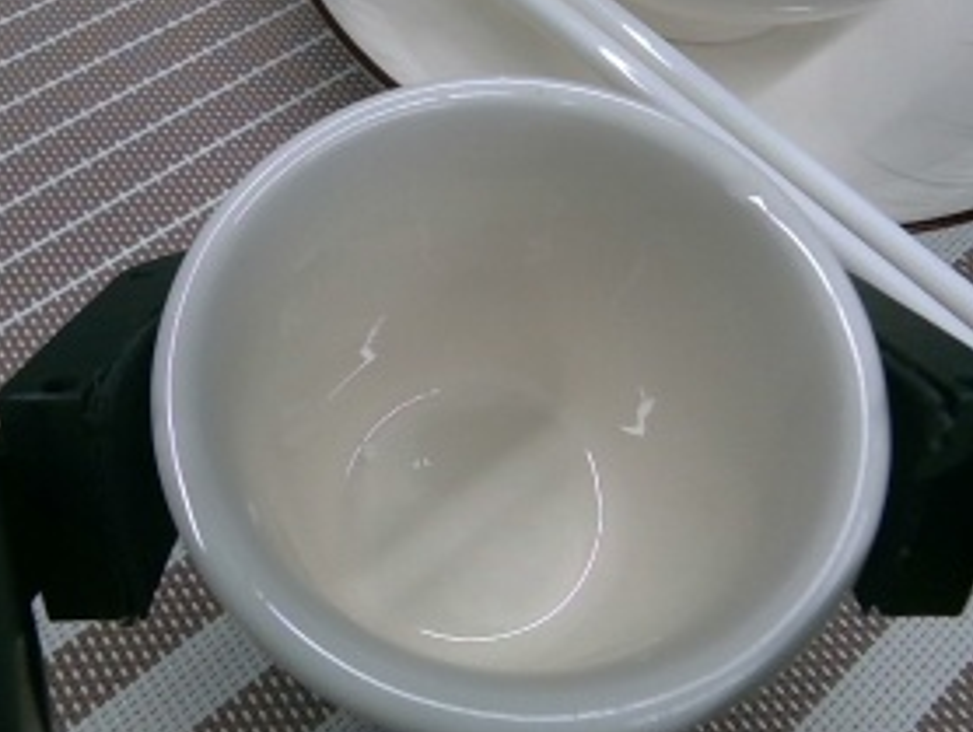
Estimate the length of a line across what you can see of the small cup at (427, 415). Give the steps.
Physical span ≈ 7.4 cm
Endpoints: (152, 415), (887, 415)
Apparent span = 887 - 152 = 735 px
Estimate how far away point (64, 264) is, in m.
0.151
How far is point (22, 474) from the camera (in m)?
0.074
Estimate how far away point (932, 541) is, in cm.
7.7
